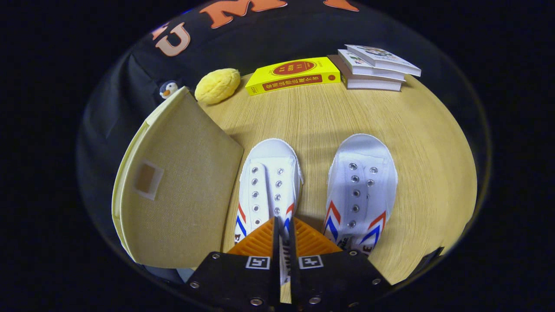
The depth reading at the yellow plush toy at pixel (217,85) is 29 cm.
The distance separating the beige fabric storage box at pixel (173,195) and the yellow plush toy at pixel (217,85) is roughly 33 cm.
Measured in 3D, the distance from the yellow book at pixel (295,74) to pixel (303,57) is 30 cm.
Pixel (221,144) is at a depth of 18 cm.
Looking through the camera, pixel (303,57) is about 41 cm away.
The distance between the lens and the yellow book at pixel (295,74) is 26 cm.
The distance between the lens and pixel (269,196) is 14 cm.
